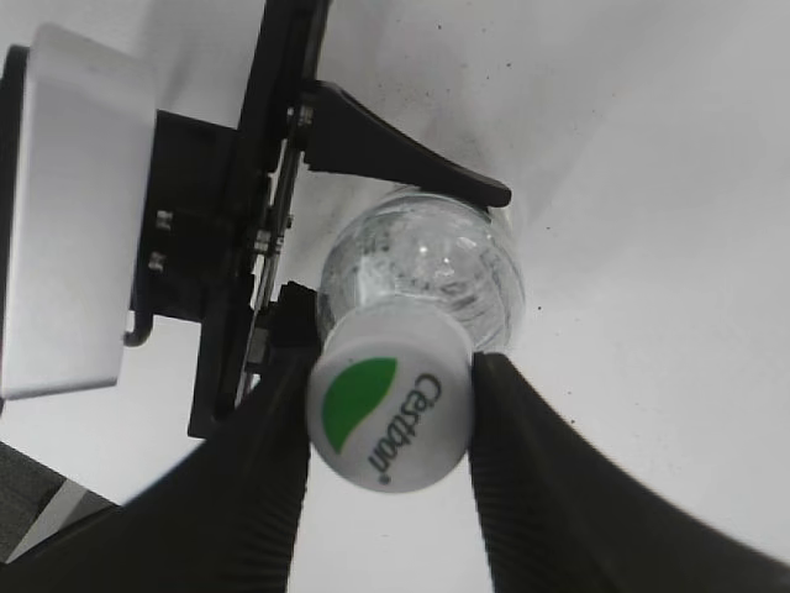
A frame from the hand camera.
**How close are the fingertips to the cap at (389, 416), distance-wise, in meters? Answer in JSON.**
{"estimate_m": 0.017}

